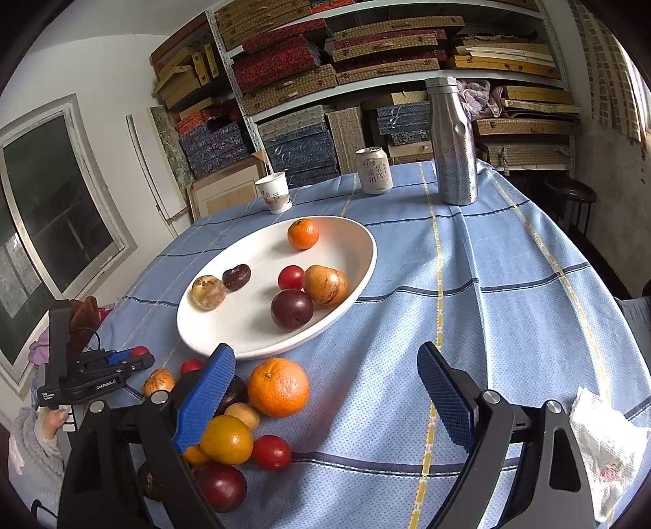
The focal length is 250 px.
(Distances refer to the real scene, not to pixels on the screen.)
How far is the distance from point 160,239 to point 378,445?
1.676 m

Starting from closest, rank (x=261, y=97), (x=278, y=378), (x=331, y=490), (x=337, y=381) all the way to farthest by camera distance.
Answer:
1. (x=331, y=490)
2. (x=278, y=378)
3. (x=337, y=381)
4. (x=261, y=97)

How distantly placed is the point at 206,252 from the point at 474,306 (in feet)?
1.649

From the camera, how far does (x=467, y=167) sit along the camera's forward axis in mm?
318

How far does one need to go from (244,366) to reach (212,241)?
0.412 metres

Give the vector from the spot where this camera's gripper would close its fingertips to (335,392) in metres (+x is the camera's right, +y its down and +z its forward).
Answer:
(0.005, 0.053, 0.051)

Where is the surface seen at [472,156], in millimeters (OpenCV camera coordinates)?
(225, -187, 307)

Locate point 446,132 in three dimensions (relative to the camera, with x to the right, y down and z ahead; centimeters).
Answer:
(18.0, -21.7, 30.0)

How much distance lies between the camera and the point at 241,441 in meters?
0.127

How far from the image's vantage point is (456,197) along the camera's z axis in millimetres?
351

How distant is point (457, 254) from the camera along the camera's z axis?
0.263m

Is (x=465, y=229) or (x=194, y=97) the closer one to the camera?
(x=465, y=229)

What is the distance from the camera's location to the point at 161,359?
0.265 metres

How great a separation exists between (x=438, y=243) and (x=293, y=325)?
20.1 cm

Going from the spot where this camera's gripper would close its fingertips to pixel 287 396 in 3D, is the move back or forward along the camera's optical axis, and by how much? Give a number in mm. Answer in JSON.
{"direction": "forward", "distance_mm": 28}

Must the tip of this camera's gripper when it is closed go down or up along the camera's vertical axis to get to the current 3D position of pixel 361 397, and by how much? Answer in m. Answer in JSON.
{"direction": "down", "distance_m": 0.048}

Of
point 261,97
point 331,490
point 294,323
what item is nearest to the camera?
point 331,490

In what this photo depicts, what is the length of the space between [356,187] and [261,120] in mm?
1088

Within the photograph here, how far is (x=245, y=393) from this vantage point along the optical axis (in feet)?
0.620

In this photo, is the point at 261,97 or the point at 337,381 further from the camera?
the point at 261,97

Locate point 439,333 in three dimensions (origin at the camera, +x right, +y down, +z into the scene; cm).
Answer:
(9.5, 4.8, 19.4)

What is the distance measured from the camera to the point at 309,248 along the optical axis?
35.5 centimetres

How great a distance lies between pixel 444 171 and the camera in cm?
34.4

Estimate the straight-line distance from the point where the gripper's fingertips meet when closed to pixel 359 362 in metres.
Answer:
0.077

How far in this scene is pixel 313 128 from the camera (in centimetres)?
119.2

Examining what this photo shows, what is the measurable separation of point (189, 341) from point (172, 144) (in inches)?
69.66

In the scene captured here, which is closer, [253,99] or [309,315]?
[309,315]
